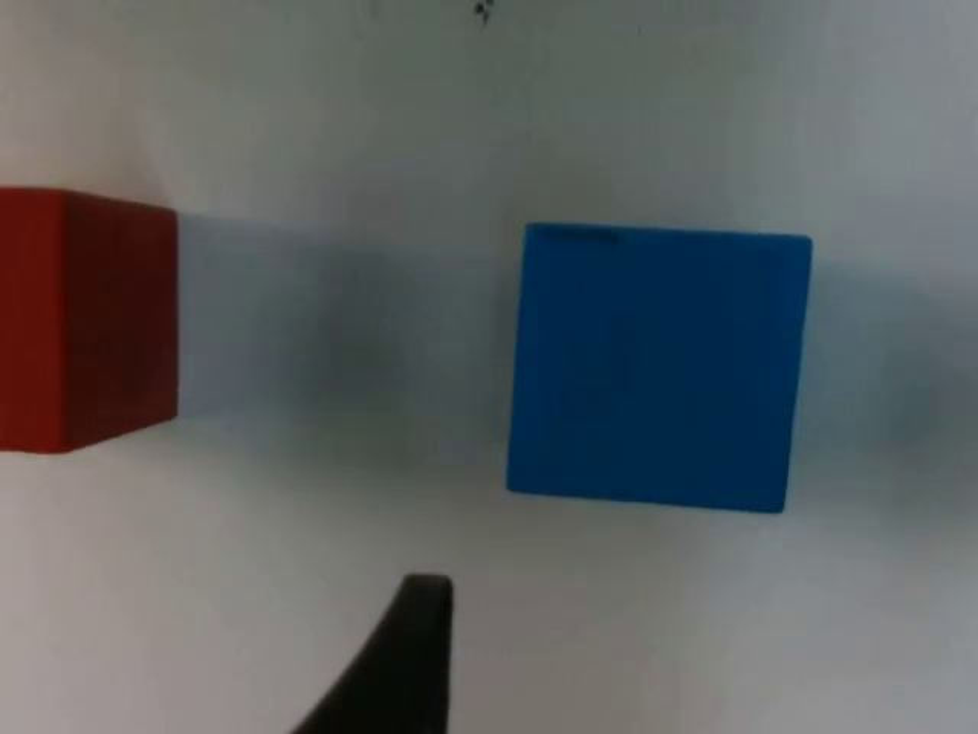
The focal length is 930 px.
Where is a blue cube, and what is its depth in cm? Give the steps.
Pixel: (659, 364)
Edge pixels: (516, 352), (798, 375)
Size in pixels = √((798 − 516)² + (375 − 352)²) = 283 px
True size ≈ 4.9 cm
Distance from the camera = focal length × true size / size in pixels = 930 × 4.9 / 283 = 16.1 cm
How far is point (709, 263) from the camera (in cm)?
16.3
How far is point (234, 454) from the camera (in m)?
0.228
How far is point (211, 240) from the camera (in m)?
0.223
